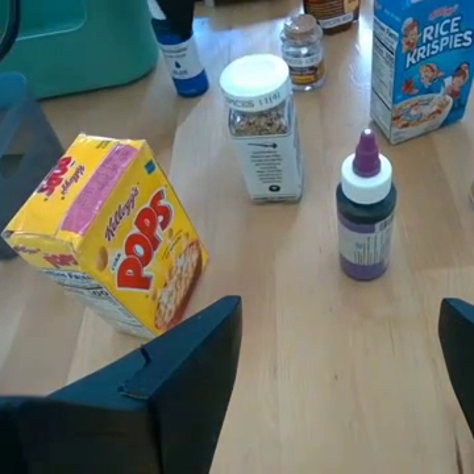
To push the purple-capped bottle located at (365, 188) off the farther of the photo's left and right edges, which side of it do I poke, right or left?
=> right
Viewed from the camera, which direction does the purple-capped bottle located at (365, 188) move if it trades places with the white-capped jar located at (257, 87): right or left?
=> left
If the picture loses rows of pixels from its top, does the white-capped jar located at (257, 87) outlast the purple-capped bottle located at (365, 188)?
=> no
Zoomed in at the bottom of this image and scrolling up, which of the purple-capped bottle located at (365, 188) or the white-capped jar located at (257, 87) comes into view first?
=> the purple-capped bottle
